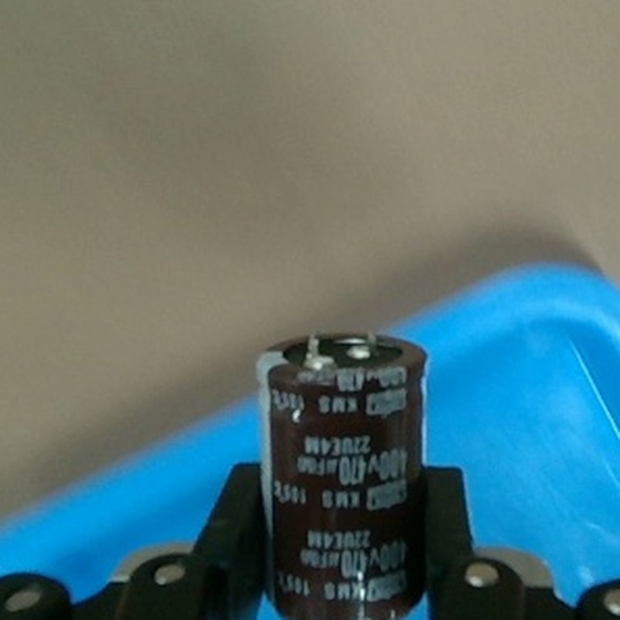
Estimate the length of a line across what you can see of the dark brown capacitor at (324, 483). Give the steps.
Real size ~ 2.8 cm
Opposite edges: (263, 483), (421, 483)
Size in pixels = 421 - 263 = 158 px
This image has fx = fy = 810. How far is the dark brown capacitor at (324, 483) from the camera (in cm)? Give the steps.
Depth = focal length * real size / size in pixels = 810 * 2.8 / 158 = 14.4 cm
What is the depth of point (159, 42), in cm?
27.5
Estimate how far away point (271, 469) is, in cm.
14.0
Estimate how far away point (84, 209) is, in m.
0.282
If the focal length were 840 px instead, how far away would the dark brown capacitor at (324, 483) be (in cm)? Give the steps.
Depth = focal length * real size / size in pixels = 840 * 2.8 / 158 = 14.9 cm
